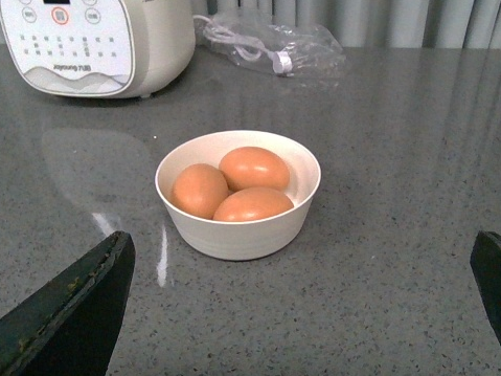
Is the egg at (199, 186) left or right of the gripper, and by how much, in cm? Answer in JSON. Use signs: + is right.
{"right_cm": -5.3}

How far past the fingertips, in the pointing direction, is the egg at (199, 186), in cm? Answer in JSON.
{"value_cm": 16.8}

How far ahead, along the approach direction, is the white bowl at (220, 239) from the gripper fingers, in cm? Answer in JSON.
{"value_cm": 12.6}

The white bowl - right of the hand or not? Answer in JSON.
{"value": false}

